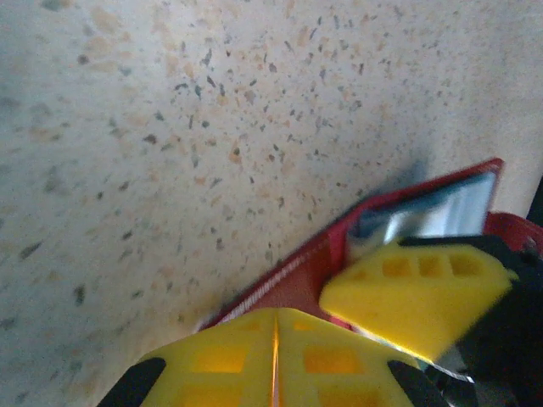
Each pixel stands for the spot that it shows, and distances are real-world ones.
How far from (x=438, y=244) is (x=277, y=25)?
3.87 inches

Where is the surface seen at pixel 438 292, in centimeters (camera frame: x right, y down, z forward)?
(5.8, 3.1, 11.3)

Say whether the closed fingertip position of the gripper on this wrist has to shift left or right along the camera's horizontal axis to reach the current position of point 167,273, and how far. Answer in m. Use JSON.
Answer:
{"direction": "left", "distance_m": 0.027}

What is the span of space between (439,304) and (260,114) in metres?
0.091

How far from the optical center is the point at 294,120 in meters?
0.096

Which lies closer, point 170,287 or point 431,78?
point 170,287

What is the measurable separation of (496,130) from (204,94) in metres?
0.262

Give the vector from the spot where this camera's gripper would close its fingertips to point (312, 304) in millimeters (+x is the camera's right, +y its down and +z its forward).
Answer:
(15, 7, 39)

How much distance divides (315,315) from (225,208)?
0.072 meters

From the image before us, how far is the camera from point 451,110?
6.96 inches

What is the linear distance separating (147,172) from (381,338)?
0.117m

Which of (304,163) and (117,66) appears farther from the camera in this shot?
(304,163)

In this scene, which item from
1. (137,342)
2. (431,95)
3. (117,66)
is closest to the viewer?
(117,66)

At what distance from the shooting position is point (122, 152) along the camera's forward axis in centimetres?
6.5

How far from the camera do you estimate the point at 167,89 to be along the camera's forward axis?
68 mm

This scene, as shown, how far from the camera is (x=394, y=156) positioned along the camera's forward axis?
14.7 cm

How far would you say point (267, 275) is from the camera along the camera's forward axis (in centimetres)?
11.0

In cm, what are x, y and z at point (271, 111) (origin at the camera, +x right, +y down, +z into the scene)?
(0.0, -2.5, 8.9)

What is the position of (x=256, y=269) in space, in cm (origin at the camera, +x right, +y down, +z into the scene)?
(-0.5, 2.1, 10.5)

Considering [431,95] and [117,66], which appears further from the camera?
[431,95]

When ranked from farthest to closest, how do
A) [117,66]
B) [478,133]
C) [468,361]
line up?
[478,133]
[468,361]
[117,66]

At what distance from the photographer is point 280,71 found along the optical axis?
0.285 feet

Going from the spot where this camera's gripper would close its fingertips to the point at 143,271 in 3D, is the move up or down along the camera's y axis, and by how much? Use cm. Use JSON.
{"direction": "up", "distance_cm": 1.8}

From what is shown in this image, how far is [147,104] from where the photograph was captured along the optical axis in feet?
0.216

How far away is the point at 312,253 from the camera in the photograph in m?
0.121

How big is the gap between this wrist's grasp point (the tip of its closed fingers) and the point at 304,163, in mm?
49

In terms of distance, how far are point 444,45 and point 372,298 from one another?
0.382 feet
